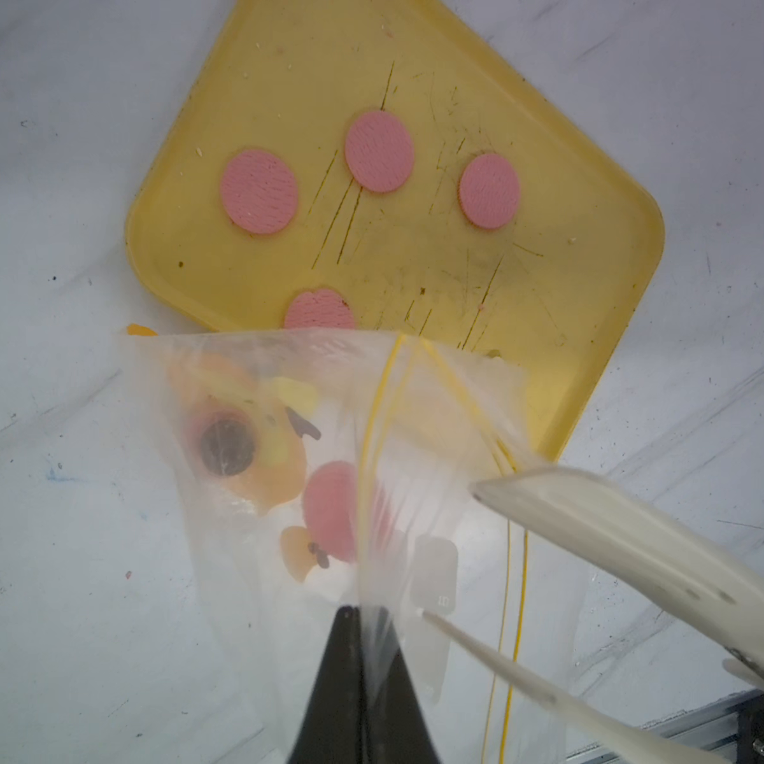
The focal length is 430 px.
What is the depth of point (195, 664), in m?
0.272
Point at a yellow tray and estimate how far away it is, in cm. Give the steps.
Location: (531, 293)
Opposite edges: (189, 96), (628, 319)
Apparent size = √((628 − 189)² + (319 − 96)²) = 492 px
True size ≈ 31.2 cm
Distance = focal length × true size ÷ apparent size = 430 × 31.2 ÷ 492 = 27.3 cm
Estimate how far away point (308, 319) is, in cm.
25.4
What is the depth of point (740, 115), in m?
0.317
